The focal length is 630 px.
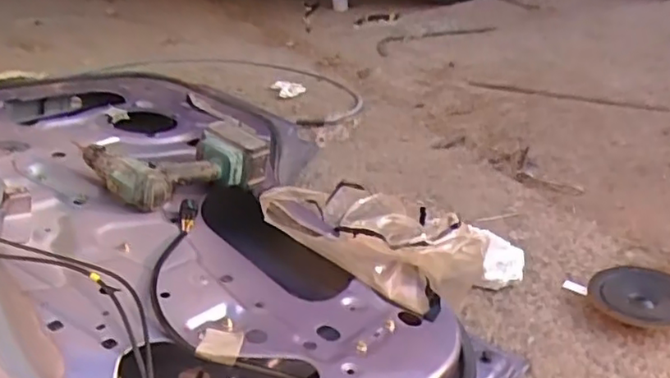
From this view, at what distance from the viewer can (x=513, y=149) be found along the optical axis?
59.77 inches

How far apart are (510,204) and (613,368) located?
0.47 metres

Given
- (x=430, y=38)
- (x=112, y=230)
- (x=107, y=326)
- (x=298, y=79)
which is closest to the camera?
(x=107, y=326)

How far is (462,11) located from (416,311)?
175.9 centimetres

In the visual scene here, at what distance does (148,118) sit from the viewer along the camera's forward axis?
122.3 cm

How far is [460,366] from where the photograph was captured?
730mm

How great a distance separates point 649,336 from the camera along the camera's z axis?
35.35 inches

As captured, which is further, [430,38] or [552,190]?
[430,38]

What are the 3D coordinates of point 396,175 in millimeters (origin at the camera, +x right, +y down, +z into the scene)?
(130, -29, 1332)

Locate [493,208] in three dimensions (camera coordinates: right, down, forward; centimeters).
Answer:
(31.4, 3.8, 124.6)

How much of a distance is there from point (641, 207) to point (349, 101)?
2.850 ft

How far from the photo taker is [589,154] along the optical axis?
1.43 metres

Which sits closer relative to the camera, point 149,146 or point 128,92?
point 149,146

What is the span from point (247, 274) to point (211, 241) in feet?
0.28

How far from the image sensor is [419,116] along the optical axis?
1.67 metres

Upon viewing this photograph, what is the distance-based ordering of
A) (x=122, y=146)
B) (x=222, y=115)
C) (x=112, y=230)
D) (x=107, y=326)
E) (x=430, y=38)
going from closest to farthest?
(x=107, y=326)
(x=112, y=230)
(x=122, y=146)
(x=222, y=115)
(x=430, y=38)

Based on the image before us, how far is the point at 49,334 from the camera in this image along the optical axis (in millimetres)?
624

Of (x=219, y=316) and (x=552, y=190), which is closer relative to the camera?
(x=219, y=316)

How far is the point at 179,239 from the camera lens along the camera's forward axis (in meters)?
0.83

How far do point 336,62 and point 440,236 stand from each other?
1343 millimetres

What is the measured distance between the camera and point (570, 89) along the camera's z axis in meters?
1.71

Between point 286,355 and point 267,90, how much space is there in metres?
1.31

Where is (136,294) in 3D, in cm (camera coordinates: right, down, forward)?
(-21.5, 11.4, 67.8)
